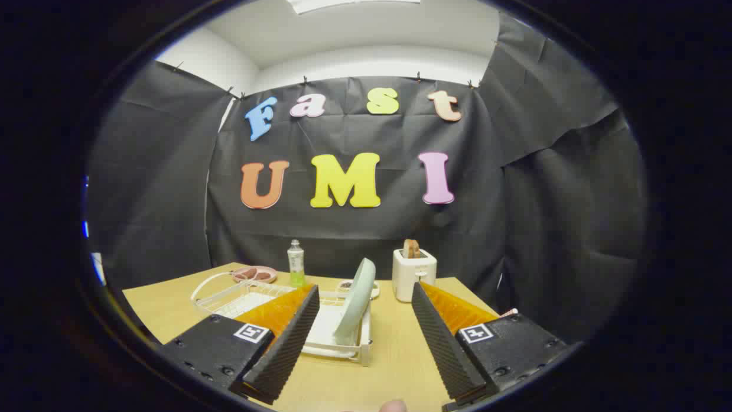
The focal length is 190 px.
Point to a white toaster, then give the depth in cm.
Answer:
(413, 274), 52.5 cm

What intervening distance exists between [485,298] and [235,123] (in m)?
2.037

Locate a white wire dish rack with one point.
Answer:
(340, 349)

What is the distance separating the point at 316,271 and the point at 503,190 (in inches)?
44.09

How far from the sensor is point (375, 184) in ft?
3.059

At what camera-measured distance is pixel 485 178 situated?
887 millimetres

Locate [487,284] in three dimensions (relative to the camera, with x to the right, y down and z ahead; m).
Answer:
(0.684, 0.500, 0.816)

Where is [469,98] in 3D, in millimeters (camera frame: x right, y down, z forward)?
(694, -844, 932)

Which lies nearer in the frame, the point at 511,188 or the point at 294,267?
the point at 294,267

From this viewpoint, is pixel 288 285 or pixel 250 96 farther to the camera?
pixel 250 96

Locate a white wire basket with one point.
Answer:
(236, 296)

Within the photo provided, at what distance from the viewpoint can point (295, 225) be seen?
35.71 inches

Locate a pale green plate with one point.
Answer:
(357,301)

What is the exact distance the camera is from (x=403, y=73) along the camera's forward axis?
1022mm

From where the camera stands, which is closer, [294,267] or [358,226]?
[294,267]

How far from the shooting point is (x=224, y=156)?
0.922 m

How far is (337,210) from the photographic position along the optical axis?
0.918m

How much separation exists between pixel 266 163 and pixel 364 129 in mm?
587

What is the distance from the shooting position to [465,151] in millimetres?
917

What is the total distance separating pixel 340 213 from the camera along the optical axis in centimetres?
91.6

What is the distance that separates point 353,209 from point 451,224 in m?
0.505
